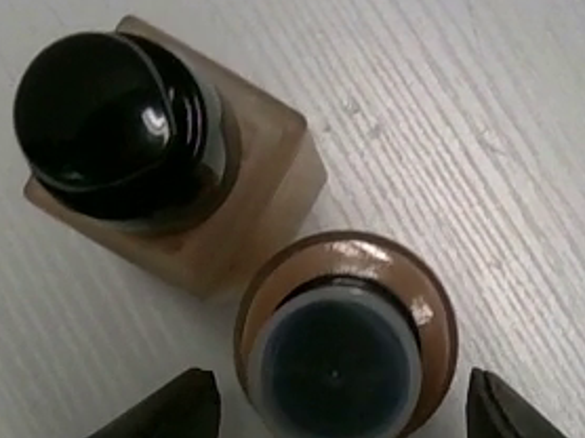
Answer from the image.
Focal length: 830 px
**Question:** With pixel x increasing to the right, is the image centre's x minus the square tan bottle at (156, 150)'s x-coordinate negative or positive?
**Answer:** positive

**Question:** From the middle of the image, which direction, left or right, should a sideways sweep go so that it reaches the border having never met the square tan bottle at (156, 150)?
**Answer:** right

